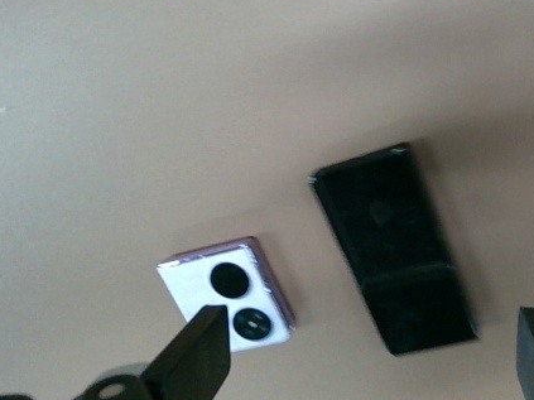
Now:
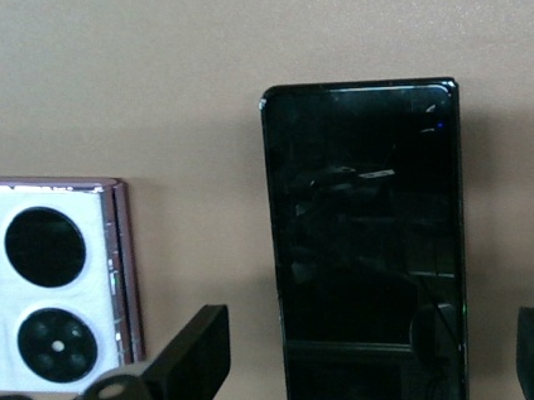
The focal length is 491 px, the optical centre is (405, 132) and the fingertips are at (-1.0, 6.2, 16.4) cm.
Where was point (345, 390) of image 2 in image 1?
[399, 311]
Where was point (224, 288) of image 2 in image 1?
[325, 282]
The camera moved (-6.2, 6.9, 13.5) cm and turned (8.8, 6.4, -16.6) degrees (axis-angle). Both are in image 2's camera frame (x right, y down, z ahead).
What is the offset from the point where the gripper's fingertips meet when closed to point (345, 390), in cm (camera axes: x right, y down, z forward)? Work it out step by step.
In image 1: (399, 311)
Lens distortion: small
Corrected for the turn = (399, 311) rotated by (-8.8, -6.4, 16.6) degrees = (275, 386)
Disparity in x = 275 - 345 = -70 px
Pixels from centre = 275 - 405 = -130 px
Depth = (focal length * move right - pixels from centre * move ahead) / disparity = (491 * (-6.2) - (-130) * 13.5) / (-70) = (-3044.2 - (-1755)) / (-70) = -1289.2 / (-70) = 18.4 cm
Right of the camera = (x - centre x) * depth / focal length = (345 - 405) * 18.4 / 491 = -2.2 cm
Down from the camera = (y - centre y) * depth / focal length = (390 - 132) * 18.4 / 491 = 9.7 cm
Offset = (right, down, depth) - fingertips = (-2.2, 9.7, 18.4) - (-1.0, 6.2, 16.4) = (-1.2, 3.5, 2.0) cm
If I closed now, would that point be between the fingertips? no
